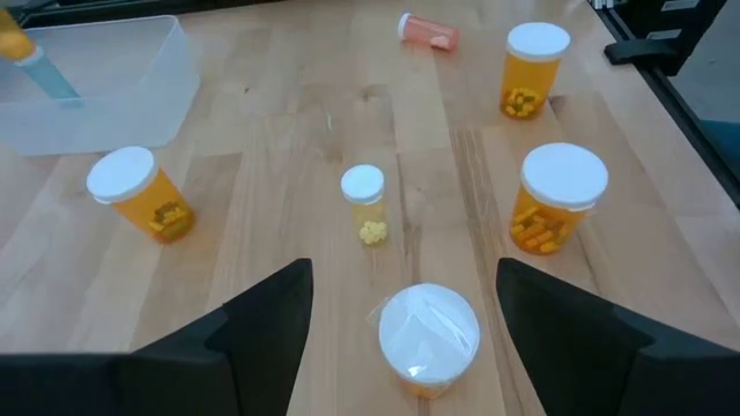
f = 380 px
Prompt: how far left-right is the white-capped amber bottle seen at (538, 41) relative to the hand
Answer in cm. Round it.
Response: right 11 centimeters

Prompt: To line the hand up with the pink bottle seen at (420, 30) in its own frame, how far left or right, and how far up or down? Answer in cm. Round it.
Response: right 4 centimeters / up 10 centimeters

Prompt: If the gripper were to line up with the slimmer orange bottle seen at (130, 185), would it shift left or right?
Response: left

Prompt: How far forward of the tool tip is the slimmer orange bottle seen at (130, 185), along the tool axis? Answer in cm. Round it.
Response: around 13 centimeters

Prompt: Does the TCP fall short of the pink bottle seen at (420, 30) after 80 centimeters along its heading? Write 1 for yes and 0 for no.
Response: 0

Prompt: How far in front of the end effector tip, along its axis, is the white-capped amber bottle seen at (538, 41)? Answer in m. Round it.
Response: around 0.21 meters

